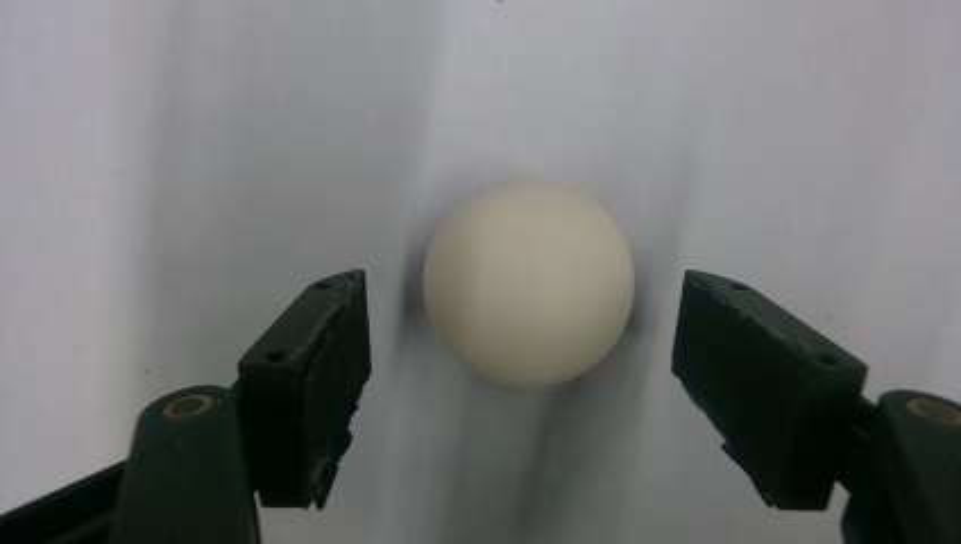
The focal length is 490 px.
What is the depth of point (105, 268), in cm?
12.2
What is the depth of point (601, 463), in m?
0.12
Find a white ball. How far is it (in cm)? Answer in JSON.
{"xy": [529, 268], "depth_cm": 7.7}
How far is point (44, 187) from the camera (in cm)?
11.9
